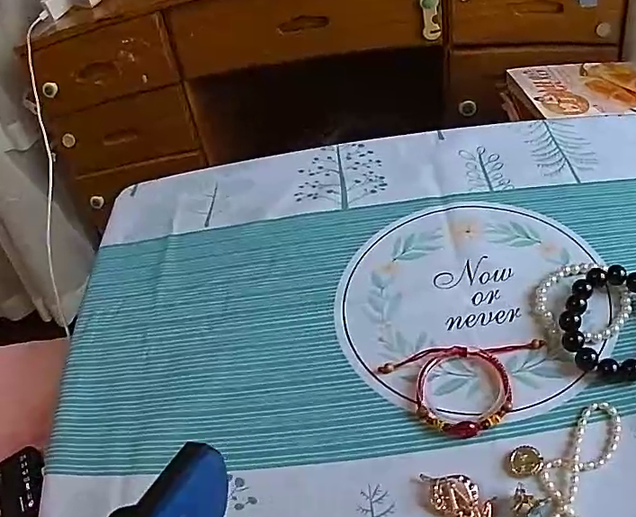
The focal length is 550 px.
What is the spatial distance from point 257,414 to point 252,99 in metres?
0.990

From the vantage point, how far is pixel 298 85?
1151mm

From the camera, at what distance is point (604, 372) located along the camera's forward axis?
30.7 centimetres

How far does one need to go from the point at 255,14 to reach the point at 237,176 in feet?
1.676

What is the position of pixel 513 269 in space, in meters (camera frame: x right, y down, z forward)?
(0.144, 0.007, 0.393)

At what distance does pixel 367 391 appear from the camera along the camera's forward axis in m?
0.348

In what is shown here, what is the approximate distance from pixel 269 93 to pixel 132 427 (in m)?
0.963

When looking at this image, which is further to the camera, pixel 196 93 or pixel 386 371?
pixel 196 93

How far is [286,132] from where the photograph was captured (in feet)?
4.224

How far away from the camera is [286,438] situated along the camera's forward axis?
336mm

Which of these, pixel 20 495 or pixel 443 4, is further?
pixel 443 4

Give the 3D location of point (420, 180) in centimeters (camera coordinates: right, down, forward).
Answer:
(9.1, -7.1, 48.9)

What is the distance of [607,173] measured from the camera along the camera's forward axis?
0.454m

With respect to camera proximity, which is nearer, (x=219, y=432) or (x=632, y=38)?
(x=219, y=432)

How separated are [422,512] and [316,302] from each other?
0.584 feet

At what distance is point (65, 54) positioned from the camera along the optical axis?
3.136 ft

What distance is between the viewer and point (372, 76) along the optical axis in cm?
108.8

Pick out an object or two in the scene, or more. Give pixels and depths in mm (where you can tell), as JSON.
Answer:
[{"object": "black bead bracelet", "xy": [624, 323]}, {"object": "red cord bracelet", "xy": [462, 390]}, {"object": "gold brooch", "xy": [471, 507], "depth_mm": 273}, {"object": "wooden desk", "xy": [332, 17], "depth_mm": 915}, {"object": "white pearl bracelet", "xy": [552, 300]}, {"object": "book", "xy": [593, 89], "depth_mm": 744}]
